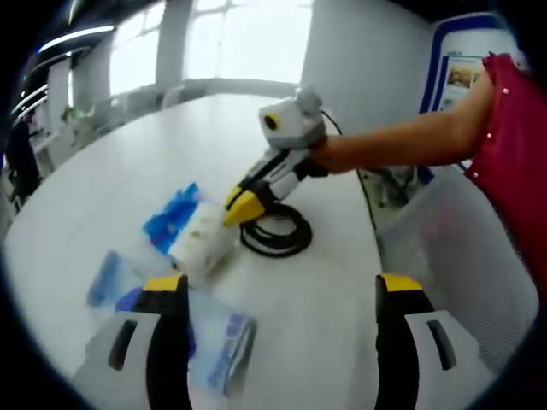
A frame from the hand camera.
Q1. What's the straight distance from the glossy white table at x=325, y=299 over to pixel x=222, y=229? I need it in cm. Use a full sentence.
A1. Measured in 3D, the distance from the glossy white table at x=325, y=299 to pixel x=222, y=229 is 15.5 cm.

Q2. Tell me how far into the scene pixel x=185, y=214 sits, measured from the camera. I need it in cm. Use a full sentence.
A2. The distance from the camera to pixel x=185, y=214 is 26.0 cm.

Q3. Which is farther from the spot the photo was taken from, pixel x=326, y=231 or the glossy white table at x=325, y=299? Use a full sentence.
A3. In terms of distance to the camera, between pixel x=326, y=231 and the glossy white table at x=325, y=299 the larger belongs to pixel x=326, y=231.

